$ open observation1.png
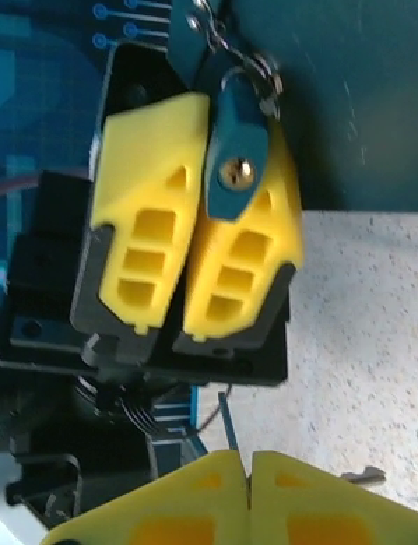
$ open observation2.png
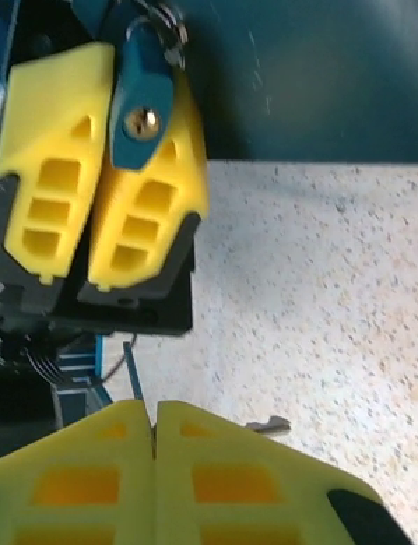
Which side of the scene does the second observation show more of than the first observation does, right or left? right
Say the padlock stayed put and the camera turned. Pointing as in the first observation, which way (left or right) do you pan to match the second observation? right
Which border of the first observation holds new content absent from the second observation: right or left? left
